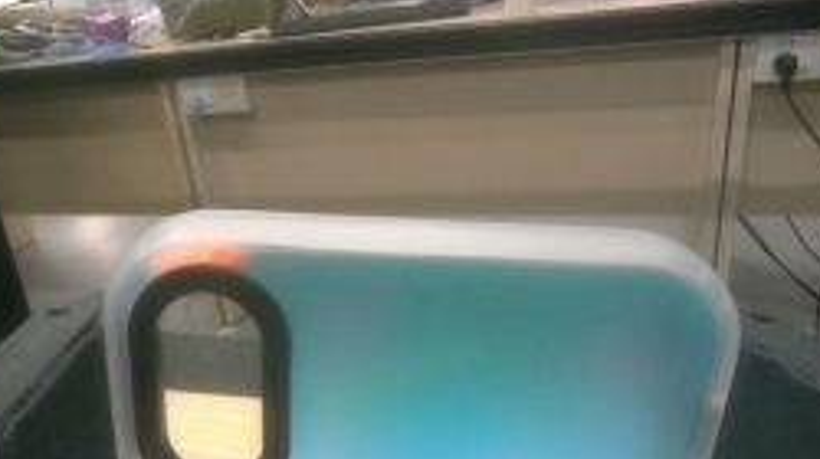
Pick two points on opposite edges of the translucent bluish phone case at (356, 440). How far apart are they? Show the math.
True span ~ 6.8 cm
Edges: (116, 440), (713, 440)
Span in pixels = 713 - 116 = 597 px
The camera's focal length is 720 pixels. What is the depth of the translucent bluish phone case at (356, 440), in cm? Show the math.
Distance = focal length * true span / span in pixels = 720 * 6.8 / 597 = 8.2 cm
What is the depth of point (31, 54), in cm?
180.8
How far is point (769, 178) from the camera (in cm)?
137.0
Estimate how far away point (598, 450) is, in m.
0.079
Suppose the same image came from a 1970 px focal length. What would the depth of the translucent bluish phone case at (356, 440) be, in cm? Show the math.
Distance = focal length * true span / span in pixels = 1970 * 6.8 / 597 = 22.4 cm
